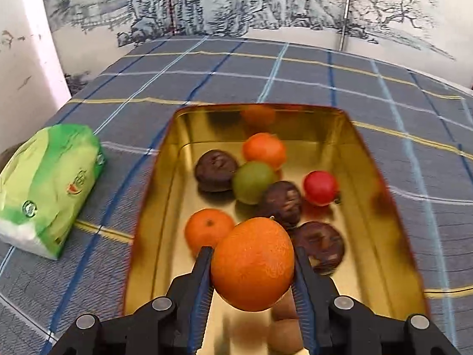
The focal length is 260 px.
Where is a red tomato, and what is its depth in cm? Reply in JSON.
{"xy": [319, 185], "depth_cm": 21.3}
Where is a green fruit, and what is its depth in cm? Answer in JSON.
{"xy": [251, 180], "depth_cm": 20.7}
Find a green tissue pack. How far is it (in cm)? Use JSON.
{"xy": [37, 196], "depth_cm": 17.0}
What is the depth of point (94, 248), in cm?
19.2
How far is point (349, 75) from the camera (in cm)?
43.9
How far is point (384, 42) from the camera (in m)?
0.606
